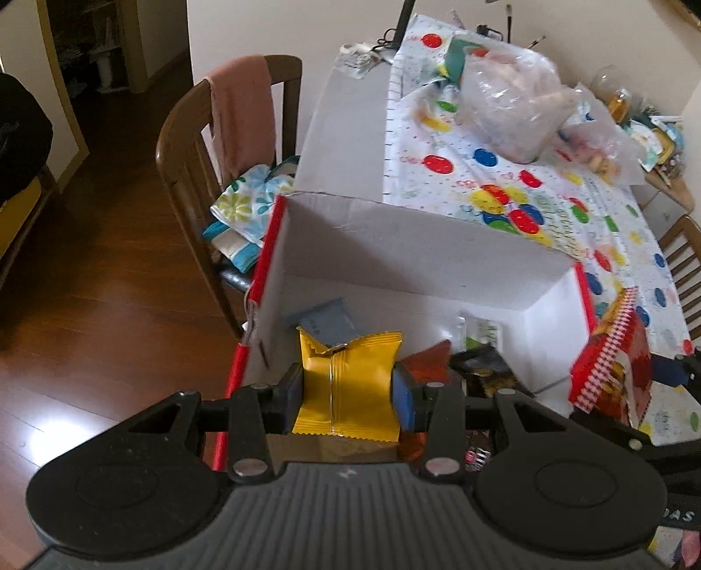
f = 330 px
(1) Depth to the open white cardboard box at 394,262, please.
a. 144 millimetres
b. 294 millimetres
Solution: b
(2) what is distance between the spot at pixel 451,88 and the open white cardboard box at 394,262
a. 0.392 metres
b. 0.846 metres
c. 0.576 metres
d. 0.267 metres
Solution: c
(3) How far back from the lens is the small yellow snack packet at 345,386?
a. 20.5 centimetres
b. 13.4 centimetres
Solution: b
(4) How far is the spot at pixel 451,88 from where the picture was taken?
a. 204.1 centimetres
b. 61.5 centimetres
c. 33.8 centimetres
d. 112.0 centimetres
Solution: b
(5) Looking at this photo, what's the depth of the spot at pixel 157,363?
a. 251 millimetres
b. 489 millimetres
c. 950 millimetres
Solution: c
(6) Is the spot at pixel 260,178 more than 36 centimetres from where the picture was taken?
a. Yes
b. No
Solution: a
